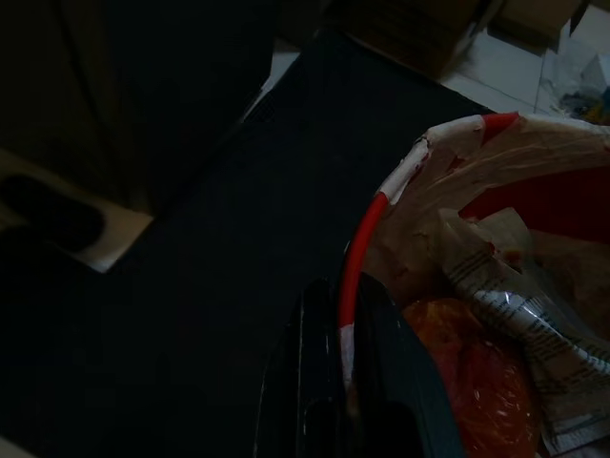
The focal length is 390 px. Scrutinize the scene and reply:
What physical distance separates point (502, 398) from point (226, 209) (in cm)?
73.9

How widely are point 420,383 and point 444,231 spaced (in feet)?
0.247

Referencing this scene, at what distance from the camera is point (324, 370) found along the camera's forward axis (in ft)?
0.228

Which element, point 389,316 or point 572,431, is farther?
point 572,431

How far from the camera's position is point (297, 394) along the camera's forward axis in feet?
0.216

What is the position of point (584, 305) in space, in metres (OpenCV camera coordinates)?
(0.102, 0.029, 0.140)

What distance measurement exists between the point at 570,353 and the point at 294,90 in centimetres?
100.5

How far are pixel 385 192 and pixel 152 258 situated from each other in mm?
732

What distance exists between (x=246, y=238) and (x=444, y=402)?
2.449 feet

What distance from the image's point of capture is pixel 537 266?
142mm

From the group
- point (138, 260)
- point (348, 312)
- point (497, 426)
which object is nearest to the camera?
point (348, 312)

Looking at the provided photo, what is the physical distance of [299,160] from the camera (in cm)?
92.5

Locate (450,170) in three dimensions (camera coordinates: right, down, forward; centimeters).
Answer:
(4.0, -1.5, 10.6)

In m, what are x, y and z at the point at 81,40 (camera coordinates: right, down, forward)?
(-0.264, -0.218, 0.452)

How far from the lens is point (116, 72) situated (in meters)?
0.478

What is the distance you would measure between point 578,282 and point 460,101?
116.3 centimetres

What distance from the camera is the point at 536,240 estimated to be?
14.2cm

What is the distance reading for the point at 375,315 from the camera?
7.9cm

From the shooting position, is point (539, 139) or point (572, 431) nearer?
point (539, 139)

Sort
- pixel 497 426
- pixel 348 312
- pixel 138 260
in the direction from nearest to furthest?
1. pixel 348 312
2. pixel 497 426
3. pixel 138 260

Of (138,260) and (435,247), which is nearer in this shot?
(435,247)

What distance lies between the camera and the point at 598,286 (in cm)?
13.8

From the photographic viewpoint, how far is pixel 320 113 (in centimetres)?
101.8
